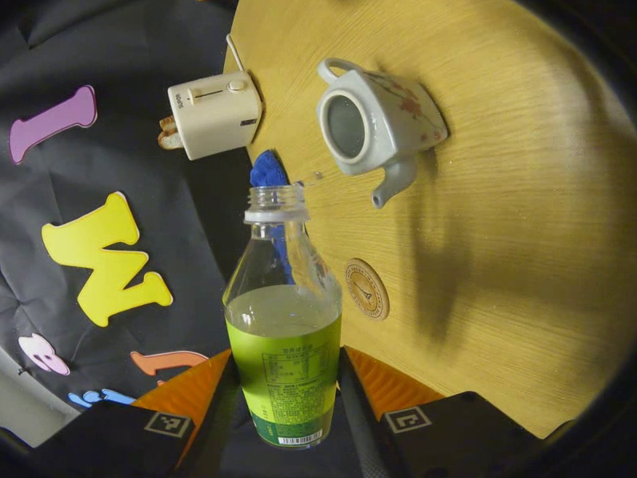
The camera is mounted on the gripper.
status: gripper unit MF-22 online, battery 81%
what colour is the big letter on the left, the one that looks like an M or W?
yellow

closer to camera: the spot at pixel (458, 159) or the spot at pixel (117, 121)?
spot at pixel (458, 159)

Guess how far the bottle located at (284, 329) is from the lens. In millimetres, please.
95

For my depth test, please say which of the spot at pixel (354, 408) and the spot at pixel (186, 420) is the farther object.
spot at pixel (354, 408)

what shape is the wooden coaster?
round

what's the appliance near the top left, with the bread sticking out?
a toaster

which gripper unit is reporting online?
MF-22

Does the coaster located at (366, 290) or the spot at pixel (308, 377) sit farther from the camera?
coaster located at (366, 290)

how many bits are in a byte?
8

